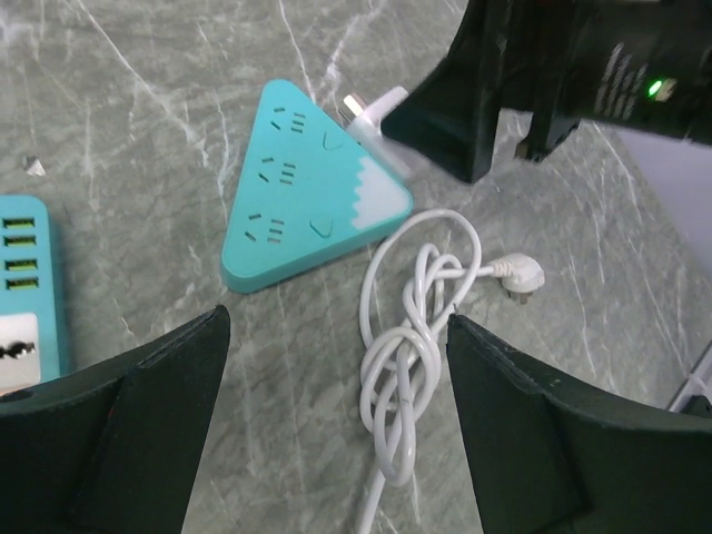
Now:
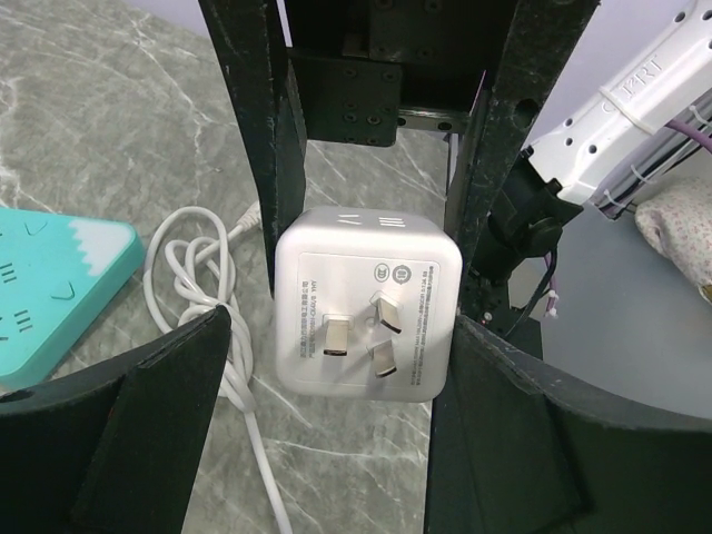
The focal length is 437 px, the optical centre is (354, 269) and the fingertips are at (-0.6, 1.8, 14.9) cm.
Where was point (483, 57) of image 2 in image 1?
out of view
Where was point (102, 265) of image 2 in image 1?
[367, 222]
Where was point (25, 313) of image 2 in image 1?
[280, 224]
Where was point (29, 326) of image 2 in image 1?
[277, 240]
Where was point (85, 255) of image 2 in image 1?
[357, 200]
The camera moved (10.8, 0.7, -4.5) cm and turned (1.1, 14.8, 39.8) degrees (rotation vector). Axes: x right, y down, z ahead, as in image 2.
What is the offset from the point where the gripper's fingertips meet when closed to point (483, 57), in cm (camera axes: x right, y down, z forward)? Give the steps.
Match in image 1: out of view, so can't triangulate
Depth by eye ≈ 14.5 cm
Right of the camera = (x - centre x) × depth / focal length = (483 - 354) × 14.5 / 437 = 4.3 cm
Down from the camera = (y - centre y) × depth / focal length = (57 - 269) × 14.5 / 437 = -7.0 cm
Offset = (right, down, depth) - fingertips = (4.3, -7.0, 14.5) - (-0.6, 1.8, 14.9) = (4.9, -8.8, -0.4) cm
Between the fingers? no
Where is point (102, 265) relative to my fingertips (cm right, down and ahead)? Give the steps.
Match in image 1: (367, 222)
Lens distortion: small
Corrected for the turn = (367, 222) rotated by (-1.1, -14.8, -39.8) degrees = (230, 270)
Disparity in x = 230 - 102 = 128 px
Pixels from centre = 230 - 354 = -124 px
Depth = (focal length × move right - pixels from centre × move ahead) / disparity = (437 × 10.8 - (-124) × (-4.5)) / 128 = (4719.6 - 558) / 128 = 4161.6 / 128 = 32.5 cm
Right of the camera ≈ -18.9 cm
Down from the camera ≈ -0.3 cm
Offset = (right, down, depth) - fingertips = (-18.9, -0.3, 32.5) - (-0.6, 1.8, 14.9) = (-18.3, -2.1, 17.6) cm
Between the fingers? no
